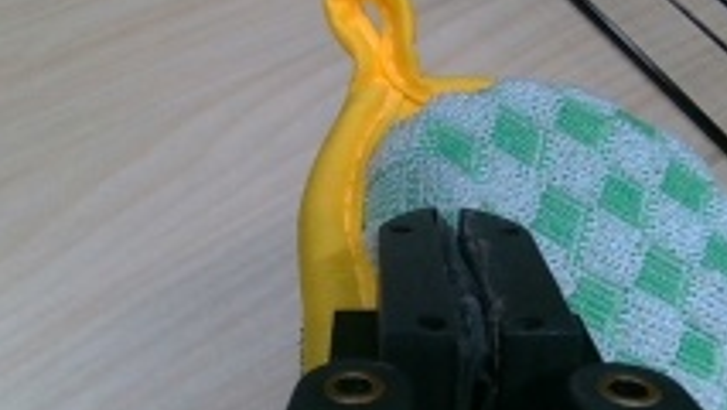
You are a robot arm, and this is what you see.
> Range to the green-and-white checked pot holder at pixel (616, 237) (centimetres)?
Roughly 14.9 centimetres.
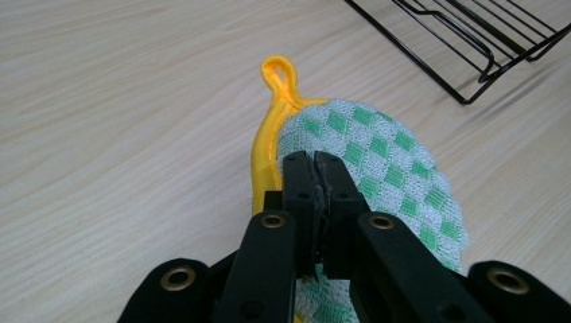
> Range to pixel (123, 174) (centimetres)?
Roughly 20.1 centimetres.
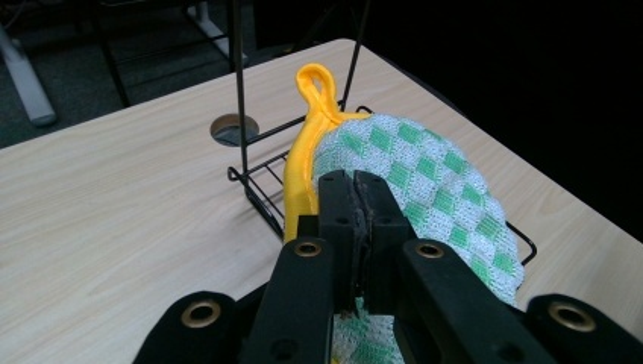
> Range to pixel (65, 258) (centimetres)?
Roughly 24.0 centimetres.
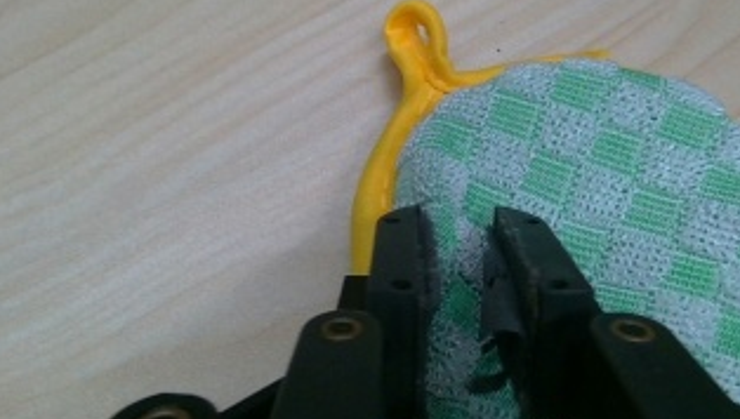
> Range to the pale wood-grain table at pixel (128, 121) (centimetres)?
Roughly 14.2 centimetres.
